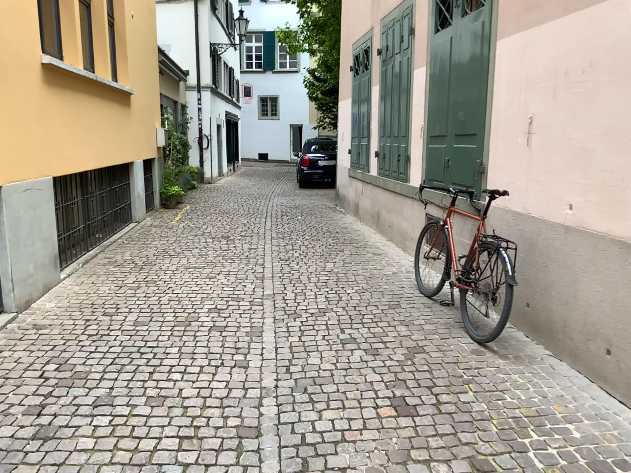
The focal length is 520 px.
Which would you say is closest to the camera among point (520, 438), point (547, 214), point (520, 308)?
point (520, 438)

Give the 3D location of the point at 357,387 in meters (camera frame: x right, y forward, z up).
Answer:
(0.28, 3.12, -0.89)

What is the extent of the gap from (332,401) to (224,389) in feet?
2.12

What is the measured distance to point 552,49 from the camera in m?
3.44

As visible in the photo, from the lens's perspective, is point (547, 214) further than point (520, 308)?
No

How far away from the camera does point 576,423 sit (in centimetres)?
267

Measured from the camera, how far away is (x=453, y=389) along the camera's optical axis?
306 centimetres

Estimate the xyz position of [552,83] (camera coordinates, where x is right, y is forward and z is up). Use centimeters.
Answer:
(159, 344, 100)

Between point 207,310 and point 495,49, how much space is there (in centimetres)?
317

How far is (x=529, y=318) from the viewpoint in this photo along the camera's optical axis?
12.3ft

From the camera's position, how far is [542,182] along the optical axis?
3564 mm

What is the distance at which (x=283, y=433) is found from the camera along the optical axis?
8.66ft

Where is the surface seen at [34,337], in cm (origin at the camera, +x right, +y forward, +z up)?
(-196, 372, -72)

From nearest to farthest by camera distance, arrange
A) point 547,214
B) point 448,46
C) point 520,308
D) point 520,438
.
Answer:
point 520,438 < point 547,214 < point 520,308 < point 448,46

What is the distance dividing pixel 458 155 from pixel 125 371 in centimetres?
342

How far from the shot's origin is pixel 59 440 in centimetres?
249

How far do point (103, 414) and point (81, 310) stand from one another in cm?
180

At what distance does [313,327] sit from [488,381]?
1.42 m

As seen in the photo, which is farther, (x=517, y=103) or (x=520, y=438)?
(x=517, y=103)

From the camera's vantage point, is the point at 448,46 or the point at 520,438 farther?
the point at 448,46

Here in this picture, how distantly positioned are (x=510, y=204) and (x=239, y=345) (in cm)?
230

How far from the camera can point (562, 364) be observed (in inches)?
132

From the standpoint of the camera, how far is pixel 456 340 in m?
3.79
